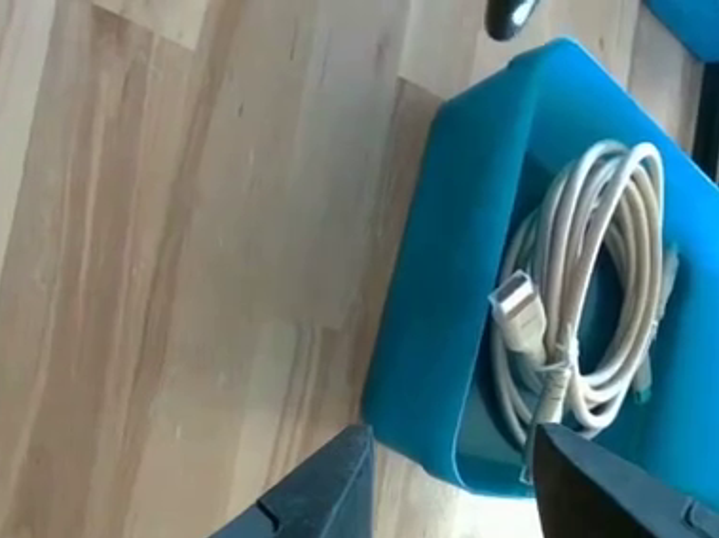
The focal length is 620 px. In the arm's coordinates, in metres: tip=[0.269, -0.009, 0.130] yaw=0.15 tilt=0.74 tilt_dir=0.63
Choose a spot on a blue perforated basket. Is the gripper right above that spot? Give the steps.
Blue perforated basket: at (710, 27)
Where the gripper would land: (176, 379)
Error right in the picture ≈ 0.339 m
Error up in the picture ≈ 0.216 m
Picture right, in the arm's axes = (cos(yaw), sin(yaw)) = (cos(0.15), sin(0.15)) = (0.989, 0.149)
Picture up, in the arm's axes = (-sin(yaw), cos(yaw)) = (-0.149, 0.989)
Move = error right × picture right + error up × picture up = 0.339 × (0.989, 0.149) + 0.216 × (-0.149, 0.989) = (0.303, 0.264) m
New position = tip + move = (0.269, -0.009) + (0.303, 0.264) = (0.572, 0.255) m
Distance to move = √(0.303² + 0.264²) = 0.402 m
Lined up (within 0.02 m)? 0.402 ≥ 0.02, so no
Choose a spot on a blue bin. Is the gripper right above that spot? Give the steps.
Blue bin: at (589, 114)
Where the gripper would land: (176, 379)
Error right in the picture ≈ 0.175 m
Error up in the picture ≈ 0.119 m
Picture right, in the arm's axes = (cos(yaw), sin(yaw)) = (cos(0.15), sin(0.15)) = (0.989, 0.149)
Picture up, in the arm's axes = (-sin(yaw), cos(yaw)) = (-0.149, 0.989)
Move = error right × picture right + error up × picture up = 0.175 × (0.989, 0.149) + 0.119 × (-0.149, 0.989) = (0.155, 0.144) m
New position = tip + move = (0.269, -0.009) + (0.155, 0.144) = (0.424, 0.135) m
Distance to move = √(0.155² + 0.144²) = 0.212 m
Lined up (within 0.02 m)? 0.212 ≥ 0.02, so no
